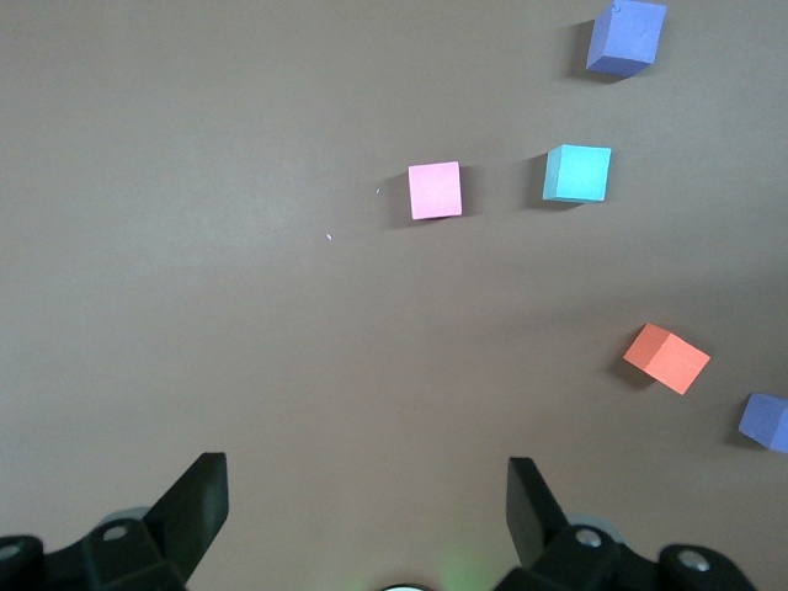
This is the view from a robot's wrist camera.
To pick up the orange block seen at (658, 351), how wide is it across? Answer in inches.
Answer: 2.3
the light blue block seen at (575, 179) how wide
Answer in inches.
Answer: 2.8
Let me check the distance from the blue cube seen at (624, 37) to the orange block seen at (658, 351). Answer in inches.
Answer: 14.9
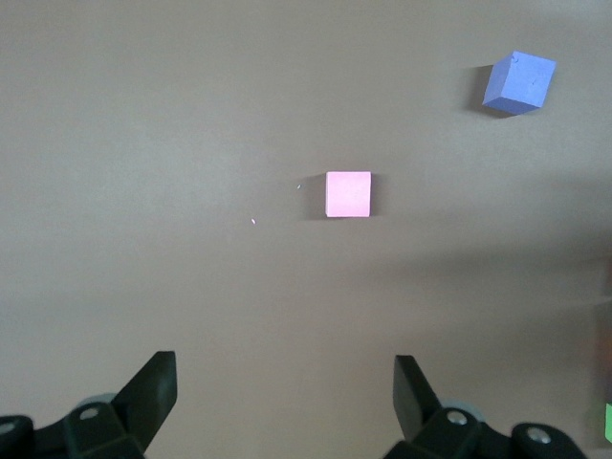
To pick up the blue cube, how wide is it across? Answer in inches.
Answer: 3.1
